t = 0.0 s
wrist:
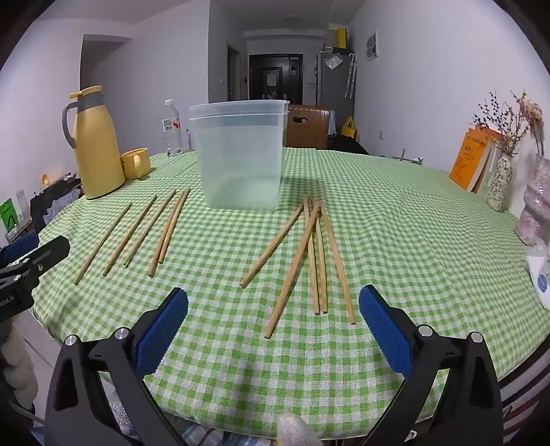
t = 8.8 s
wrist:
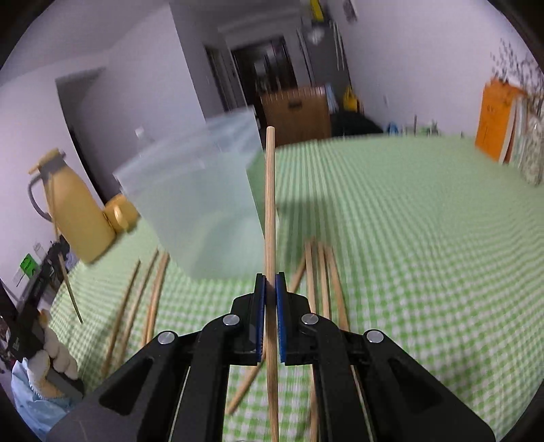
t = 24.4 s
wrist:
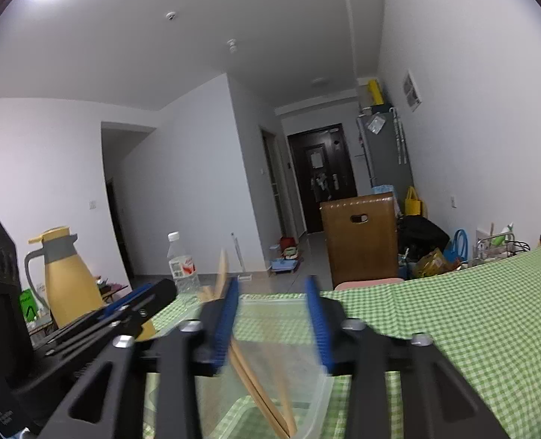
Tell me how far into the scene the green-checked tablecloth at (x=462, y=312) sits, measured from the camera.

288 millimeters

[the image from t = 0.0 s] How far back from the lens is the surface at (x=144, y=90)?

2217 millimeters

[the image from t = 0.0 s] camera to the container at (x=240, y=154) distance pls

300 millimeters

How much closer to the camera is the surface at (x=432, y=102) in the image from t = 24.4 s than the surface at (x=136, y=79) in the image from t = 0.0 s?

819 millimeters

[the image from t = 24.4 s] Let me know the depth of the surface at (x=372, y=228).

1076 millimeters

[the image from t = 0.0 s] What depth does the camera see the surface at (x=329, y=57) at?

2219 millimeters

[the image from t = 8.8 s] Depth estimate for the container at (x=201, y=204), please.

197 millimeters

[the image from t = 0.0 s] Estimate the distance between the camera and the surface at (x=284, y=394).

121 millimeters

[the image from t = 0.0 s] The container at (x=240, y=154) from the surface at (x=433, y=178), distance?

659 millimeters

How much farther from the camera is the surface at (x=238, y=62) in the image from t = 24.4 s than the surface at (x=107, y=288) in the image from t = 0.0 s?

2175 millimeters

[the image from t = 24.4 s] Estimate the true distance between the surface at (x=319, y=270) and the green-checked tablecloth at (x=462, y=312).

2397 millimeters

